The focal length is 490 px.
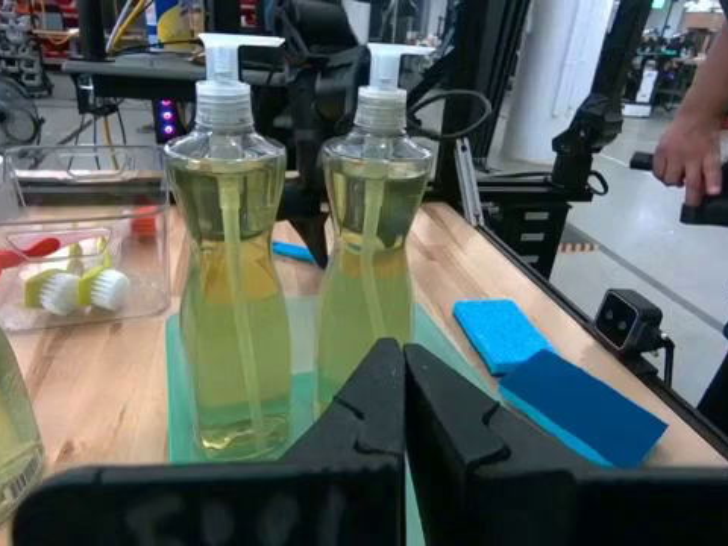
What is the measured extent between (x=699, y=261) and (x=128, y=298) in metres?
2.801

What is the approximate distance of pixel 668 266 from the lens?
7.944ft

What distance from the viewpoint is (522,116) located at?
409.0 cm

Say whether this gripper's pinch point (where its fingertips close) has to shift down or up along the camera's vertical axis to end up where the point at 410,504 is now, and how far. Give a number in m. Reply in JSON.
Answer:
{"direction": "down", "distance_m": 0.107}

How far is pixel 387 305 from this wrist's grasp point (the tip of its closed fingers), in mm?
190

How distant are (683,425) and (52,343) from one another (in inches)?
20.13

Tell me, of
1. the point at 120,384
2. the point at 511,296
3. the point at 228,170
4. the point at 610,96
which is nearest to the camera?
the point at 228,170

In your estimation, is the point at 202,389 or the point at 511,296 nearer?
the point at 202,389

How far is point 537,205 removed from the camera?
2.848ft

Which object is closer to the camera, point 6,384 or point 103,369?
point 6,384

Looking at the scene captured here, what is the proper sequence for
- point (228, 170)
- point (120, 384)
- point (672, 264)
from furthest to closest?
point (672, 264) > point (120, 384) > point (228, 170)

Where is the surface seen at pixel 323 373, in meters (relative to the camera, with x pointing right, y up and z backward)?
(-0.027, -0.067, -0.328)

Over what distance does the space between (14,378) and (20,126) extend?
4288 millimetres

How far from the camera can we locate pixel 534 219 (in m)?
0.879

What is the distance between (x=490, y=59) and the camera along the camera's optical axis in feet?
2.665

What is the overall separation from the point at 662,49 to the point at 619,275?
3.063 m

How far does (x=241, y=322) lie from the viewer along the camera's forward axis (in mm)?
266

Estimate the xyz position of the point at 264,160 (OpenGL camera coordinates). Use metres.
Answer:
(-0.049, 0.055, -0.240)

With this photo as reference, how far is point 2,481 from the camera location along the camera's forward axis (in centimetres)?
26.5

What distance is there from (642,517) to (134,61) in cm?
125.3

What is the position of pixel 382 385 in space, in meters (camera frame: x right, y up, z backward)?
(0.003, -0.019, -0.080)

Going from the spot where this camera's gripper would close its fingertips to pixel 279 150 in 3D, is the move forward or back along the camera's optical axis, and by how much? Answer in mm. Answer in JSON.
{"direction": "forward", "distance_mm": 142}

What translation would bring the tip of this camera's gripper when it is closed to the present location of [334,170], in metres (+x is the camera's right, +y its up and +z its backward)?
(-0.026, 0.075, -0.157)

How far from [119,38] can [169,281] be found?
0.980 meters

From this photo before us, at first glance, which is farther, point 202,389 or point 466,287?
point 466,287

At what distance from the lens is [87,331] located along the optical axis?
42.7 centimetres

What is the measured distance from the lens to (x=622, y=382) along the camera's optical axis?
0.415m
